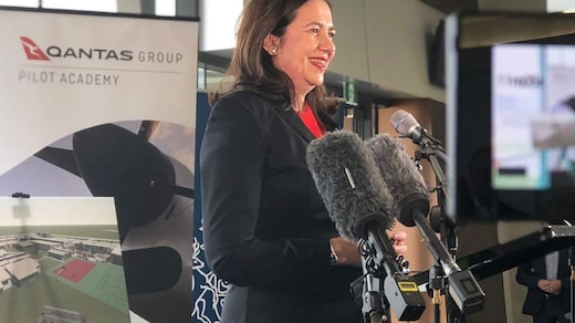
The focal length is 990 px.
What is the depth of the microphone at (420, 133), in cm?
213.9
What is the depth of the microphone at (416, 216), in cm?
186.3
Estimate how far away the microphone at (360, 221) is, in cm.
178.1
